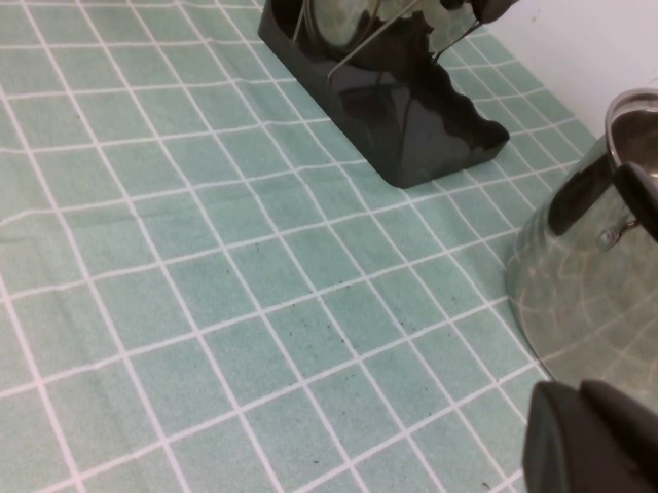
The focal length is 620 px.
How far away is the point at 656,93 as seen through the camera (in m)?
0.428

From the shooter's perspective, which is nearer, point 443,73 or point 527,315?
point 527,315

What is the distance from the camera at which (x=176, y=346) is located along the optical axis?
32.5 centimetres

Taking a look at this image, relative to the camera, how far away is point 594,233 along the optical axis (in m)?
0.363

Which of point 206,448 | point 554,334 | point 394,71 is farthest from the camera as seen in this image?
point 394,71

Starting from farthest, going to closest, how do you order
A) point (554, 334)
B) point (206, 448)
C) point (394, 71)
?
point (394, 71)
point (554, 334)
point (206, 448)

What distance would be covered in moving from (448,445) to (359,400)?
0.056m

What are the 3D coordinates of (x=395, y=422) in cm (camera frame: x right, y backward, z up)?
(3.8, -34.5, -9.0)

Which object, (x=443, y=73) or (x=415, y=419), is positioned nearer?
(x=415, y=419)

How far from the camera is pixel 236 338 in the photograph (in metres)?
0.341

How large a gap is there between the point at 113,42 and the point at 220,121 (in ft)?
0.321

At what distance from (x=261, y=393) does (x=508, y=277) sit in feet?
0.696

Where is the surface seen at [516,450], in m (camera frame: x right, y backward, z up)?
(0.109, -0.363, -0.110)

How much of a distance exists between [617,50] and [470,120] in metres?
0.208

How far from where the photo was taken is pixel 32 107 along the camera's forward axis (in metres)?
0.389

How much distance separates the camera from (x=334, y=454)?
0.320 m

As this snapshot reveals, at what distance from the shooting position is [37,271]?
12.71 inches

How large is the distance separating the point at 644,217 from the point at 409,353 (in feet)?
0.491

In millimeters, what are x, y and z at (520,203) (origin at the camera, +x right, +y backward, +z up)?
(159, -513, 46)

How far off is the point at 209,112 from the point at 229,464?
9.92 inches

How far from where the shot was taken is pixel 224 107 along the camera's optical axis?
1.488 feet

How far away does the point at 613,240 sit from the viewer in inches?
13.73
